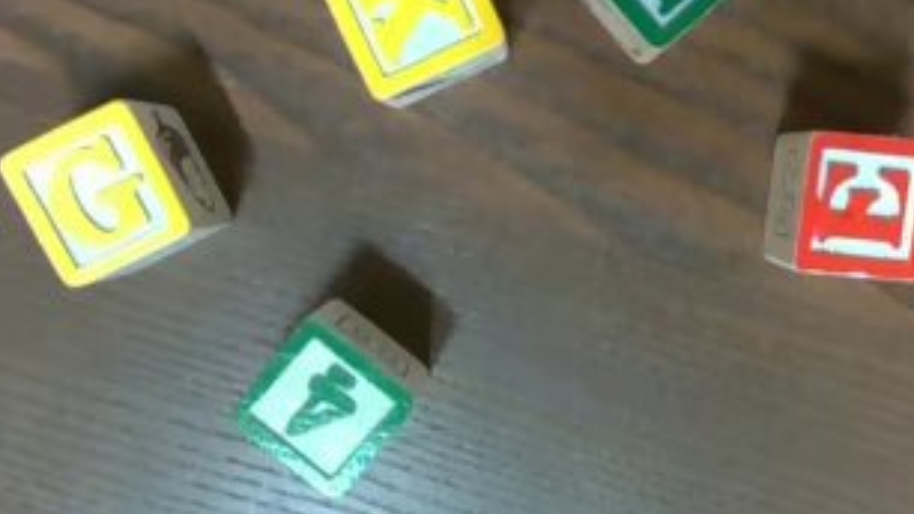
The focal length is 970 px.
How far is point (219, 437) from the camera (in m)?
0.240
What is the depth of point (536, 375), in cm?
24.1
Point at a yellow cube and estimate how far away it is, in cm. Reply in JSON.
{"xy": [112, 180], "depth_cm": 19.8}
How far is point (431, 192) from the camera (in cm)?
23.2
